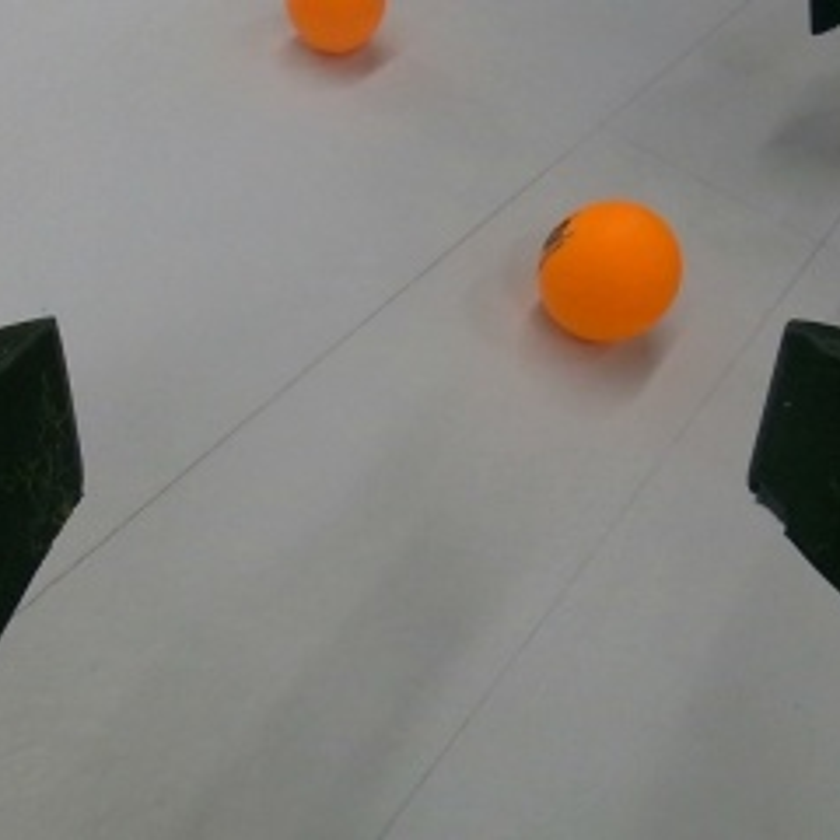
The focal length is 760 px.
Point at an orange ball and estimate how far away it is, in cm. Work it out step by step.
Location: (610, 253)
Edges: (540, 273), (680, 273)
Size in pixels = 680 - 540 = 140 px
Actual size ≈ 3.8 cm
Distance = focal length · actual size / size in pixels = 760 · 3.8 / 140 = 20.6 cm
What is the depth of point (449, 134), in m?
0.286
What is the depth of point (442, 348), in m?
0.227
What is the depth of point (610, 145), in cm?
29.0
